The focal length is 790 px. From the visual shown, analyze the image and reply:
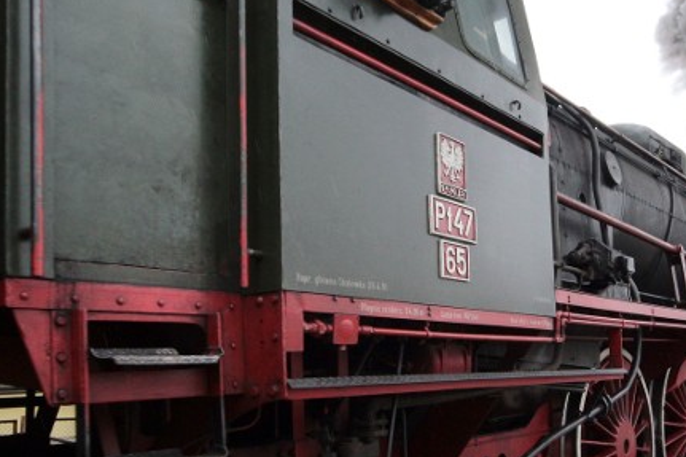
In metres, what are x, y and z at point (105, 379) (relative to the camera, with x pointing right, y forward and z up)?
(-0.63, 2.17, -0.41)

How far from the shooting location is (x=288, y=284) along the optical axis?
2.44m

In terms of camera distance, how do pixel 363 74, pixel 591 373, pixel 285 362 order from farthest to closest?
pixel 591 373
pixel 363 74
pixel 285 362

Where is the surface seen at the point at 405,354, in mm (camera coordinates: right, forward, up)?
(270, 3358, -539)

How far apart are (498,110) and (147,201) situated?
197cm

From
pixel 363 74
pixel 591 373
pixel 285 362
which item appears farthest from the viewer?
pixel 591 373

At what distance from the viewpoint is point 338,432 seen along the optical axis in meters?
3.00

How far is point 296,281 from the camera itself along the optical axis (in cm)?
247

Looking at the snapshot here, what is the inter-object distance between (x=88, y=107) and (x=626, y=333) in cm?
437

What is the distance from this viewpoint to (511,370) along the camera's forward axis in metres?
4.11

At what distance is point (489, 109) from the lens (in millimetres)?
3665

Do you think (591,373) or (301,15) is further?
(591,373)

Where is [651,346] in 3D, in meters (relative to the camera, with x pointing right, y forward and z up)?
(2.45, 6.05, -0.93)

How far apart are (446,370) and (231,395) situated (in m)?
1.23

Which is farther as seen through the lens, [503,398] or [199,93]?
[503,398]

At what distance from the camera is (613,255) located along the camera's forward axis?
15.3 ft

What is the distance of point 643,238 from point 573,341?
1.45 m

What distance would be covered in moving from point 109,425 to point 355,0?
5.47 feet

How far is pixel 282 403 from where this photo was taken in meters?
3.06

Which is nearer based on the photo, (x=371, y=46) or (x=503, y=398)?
(x=371, y=46)

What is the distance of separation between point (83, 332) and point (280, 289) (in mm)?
587

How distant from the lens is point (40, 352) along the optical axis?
2021 millimetres

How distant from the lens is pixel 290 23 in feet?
8.49
